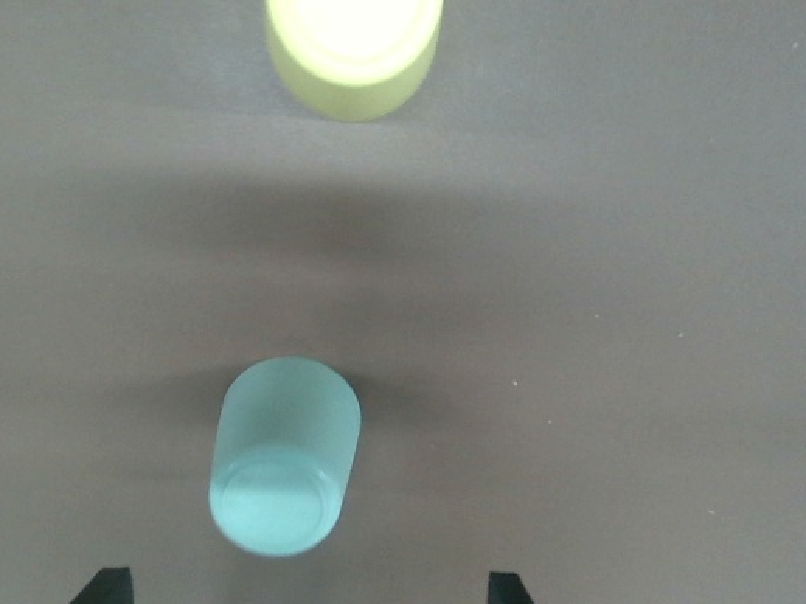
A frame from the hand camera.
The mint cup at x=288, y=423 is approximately 6.1 centimetres in width.
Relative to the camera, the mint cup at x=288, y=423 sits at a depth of 26.4 centimetres.
